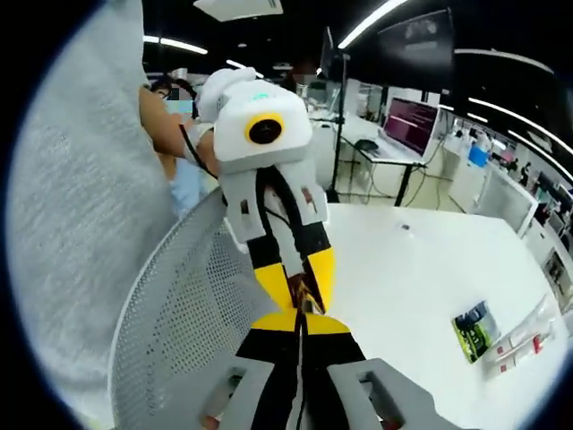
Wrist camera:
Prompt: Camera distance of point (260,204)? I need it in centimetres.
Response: It's roughly 14.8 cm from the lens.

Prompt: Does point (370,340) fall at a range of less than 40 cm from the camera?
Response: yes

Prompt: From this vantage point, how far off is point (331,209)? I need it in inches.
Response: The depth is 21.4 in.

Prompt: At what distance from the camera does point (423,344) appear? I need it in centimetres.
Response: I'd say 22.5 cm.

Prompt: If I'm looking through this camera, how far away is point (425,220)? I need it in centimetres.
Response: 51.9 cm, roughly.

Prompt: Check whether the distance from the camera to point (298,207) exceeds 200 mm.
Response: no

